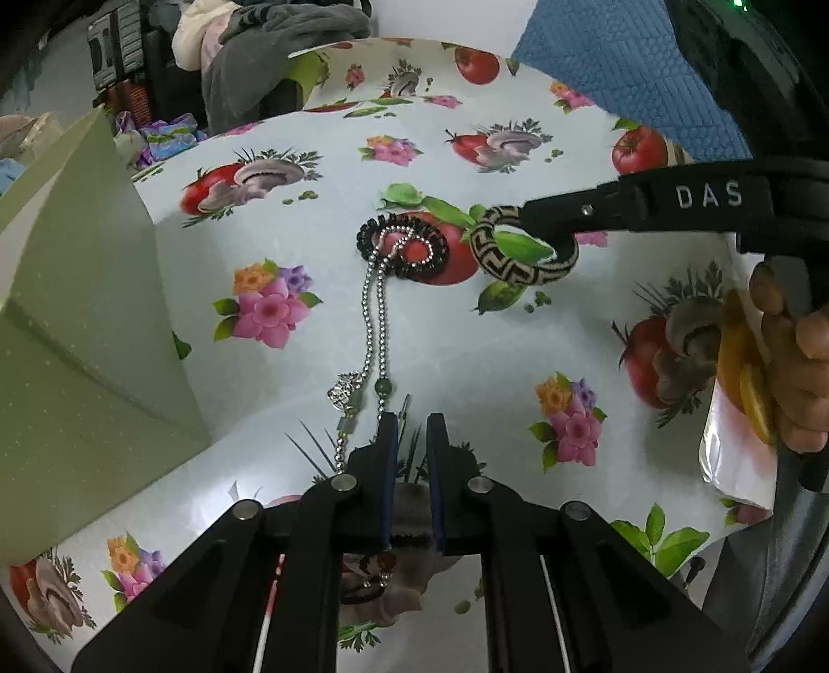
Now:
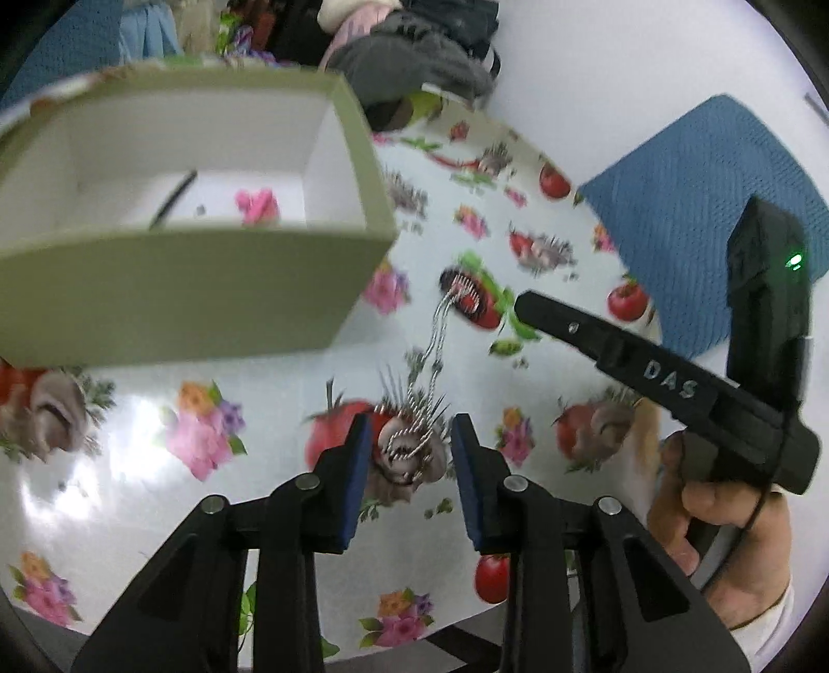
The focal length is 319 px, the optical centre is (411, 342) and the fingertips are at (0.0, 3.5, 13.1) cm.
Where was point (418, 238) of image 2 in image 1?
[313, 204]
